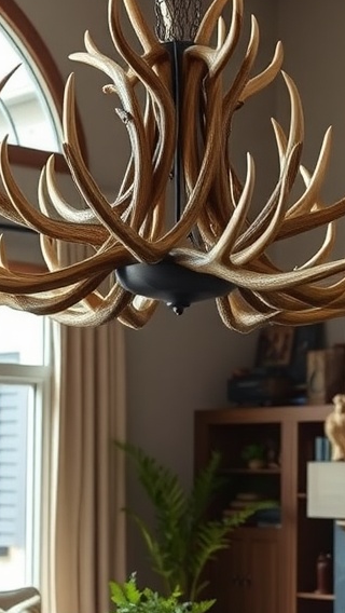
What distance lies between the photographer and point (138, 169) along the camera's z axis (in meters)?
3.88

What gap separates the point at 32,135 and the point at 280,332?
2140mm

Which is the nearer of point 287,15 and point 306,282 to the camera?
point 306,282

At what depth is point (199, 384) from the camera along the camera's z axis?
9440 millimetres

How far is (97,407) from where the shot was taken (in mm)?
8555

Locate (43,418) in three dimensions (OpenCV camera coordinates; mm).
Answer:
(-737, 638, 8385)

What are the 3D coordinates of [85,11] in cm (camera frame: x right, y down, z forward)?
(-52, -178, 881)

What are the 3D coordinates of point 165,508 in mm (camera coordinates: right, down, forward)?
(-42, 1201, 8713)

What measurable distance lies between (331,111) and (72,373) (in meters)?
2.53

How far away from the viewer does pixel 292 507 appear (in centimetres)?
877

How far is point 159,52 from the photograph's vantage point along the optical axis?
13.4ft

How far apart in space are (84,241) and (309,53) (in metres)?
5.82

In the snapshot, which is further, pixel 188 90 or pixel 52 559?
pixel 52 559

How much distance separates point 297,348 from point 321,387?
66cm

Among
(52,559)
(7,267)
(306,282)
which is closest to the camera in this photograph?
(306,282)

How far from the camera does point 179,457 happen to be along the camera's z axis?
930 centimetres

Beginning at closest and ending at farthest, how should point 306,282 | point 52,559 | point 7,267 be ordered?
point 306,282 → point 7,267 → point 52,559

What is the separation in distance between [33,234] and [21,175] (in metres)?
0.37

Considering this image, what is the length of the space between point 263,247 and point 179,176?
1.70 feet

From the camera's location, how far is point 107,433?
8.57 meters

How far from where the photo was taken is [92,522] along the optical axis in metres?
8.40

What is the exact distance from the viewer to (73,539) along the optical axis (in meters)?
8.31

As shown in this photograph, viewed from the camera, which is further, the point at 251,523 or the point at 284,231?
the point at 251,523
